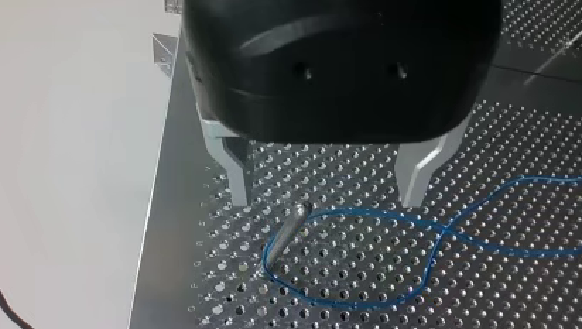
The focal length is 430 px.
What's the distance to the post at (286, 233) from the camera position? Use m.
Answer:
0.309m
Please compare pixel (232, 280) and pixel (500, 188) and say which is nearer to the camera.
Answer:
Pixel (232, 280)
how much farther is pixel (157, 51) compared to pixel (151, 233)
Use m.
Answer:
0.132m
How far from the camera would you say pixel (465, 316) is? Use m.
Answer:
0.433m
